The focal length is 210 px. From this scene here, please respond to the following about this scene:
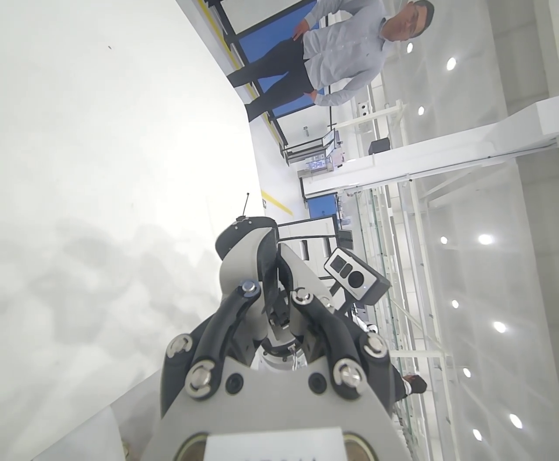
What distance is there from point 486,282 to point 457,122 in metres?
2.42

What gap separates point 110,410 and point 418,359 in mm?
5665

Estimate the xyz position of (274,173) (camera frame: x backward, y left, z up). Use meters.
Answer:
(-2.817, 0.019, 0.994)

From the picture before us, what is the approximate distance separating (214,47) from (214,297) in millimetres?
2084

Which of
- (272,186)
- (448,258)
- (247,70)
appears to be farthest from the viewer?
(448,258)

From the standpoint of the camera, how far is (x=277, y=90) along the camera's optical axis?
1.39 metres

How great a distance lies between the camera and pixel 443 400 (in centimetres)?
374.6

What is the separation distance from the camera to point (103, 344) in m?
0.17

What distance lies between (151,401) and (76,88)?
1.034 ft

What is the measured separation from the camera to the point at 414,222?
13.750ft

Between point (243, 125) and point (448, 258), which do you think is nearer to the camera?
point (243, 125)

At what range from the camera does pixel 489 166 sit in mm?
2658

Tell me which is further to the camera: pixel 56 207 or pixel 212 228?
pixel 212 228

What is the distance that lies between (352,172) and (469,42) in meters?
2.17

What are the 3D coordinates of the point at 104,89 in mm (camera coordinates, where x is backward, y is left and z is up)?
(-203, 180, 162)

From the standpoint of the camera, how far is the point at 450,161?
2594 mm

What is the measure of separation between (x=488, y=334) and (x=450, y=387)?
5.316 ft

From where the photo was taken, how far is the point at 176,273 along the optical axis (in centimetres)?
25.6

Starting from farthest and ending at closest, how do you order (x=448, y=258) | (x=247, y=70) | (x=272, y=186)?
(x=448, y=258)
(x=272, y=186)
(x=247, y=70)

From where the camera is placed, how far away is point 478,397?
10.124 feet

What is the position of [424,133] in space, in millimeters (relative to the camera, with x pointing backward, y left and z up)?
(-3567, -2724, 2002)

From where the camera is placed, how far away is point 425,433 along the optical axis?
3768mm
